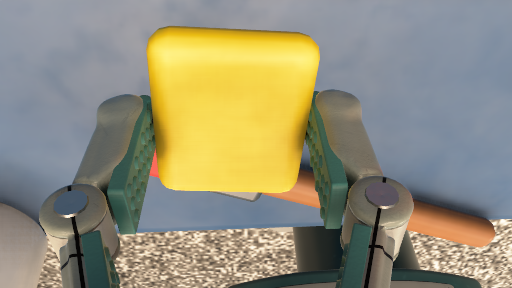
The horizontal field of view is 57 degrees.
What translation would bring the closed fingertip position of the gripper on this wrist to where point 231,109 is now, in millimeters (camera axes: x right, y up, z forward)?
(1, 7, -8)

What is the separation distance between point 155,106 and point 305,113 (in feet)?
0.120

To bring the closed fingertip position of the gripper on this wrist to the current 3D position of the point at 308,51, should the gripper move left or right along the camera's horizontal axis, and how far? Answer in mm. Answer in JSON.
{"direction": "right", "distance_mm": 18}

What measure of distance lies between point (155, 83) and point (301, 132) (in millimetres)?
38

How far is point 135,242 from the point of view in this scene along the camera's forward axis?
1.711 meters

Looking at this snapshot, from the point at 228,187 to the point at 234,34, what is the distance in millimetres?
45

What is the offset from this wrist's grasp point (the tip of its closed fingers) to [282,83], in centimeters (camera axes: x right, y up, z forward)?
(1.3, 1.2, -1.2)

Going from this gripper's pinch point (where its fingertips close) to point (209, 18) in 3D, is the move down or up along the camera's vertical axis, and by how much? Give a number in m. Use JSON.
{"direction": "up", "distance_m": 0.054}

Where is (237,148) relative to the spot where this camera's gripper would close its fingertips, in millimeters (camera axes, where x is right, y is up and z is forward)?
(2, -3, 1)

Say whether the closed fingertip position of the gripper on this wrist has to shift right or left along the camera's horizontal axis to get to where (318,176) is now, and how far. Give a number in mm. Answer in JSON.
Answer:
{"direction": "right", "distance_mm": 21}

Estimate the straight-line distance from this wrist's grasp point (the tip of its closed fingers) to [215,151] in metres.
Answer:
0.005

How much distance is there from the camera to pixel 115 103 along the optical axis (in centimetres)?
11.7

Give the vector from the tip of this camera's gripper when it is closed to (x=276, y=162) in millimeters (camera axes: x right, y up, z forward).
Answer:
(12, -7, 4)

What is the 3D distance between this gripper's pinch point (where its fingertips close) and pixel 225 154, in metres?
0.005

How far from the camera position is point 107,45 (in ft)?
0.711

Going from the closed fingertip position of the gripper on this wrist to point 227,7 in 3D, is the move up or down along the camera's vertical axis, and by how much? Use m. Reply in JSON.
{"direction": "up", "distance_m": 0.058}

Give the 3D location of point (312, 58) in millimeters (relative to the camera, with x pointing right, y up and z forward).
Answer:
(13, 19, 105)

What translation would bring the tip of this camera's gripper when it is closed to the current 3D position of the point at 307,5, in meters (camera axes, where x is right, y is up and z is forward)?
(0.029, 0.059, 0.087)

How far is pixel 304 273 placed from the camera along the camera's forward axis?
508 millimetres

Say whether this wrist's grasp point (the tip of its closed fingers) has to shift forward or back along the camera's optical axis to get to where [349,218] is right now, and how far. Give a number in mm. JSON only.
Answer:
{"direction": "back", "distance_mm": 24}
